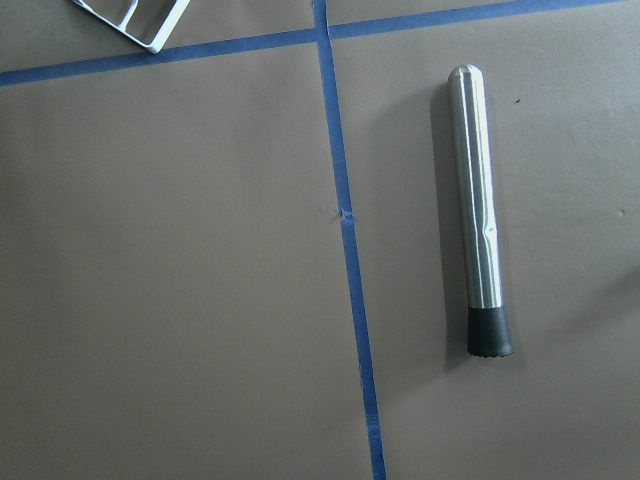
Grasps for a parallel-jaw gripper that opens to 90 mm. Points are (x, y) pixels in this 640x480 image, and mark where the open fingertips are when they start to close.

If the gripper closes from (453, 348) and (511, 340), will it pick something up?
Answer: No

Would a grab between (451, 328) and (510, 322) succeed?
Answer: No

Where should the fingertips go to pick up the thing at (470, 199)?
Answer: [[444, 214], [503, 209]]

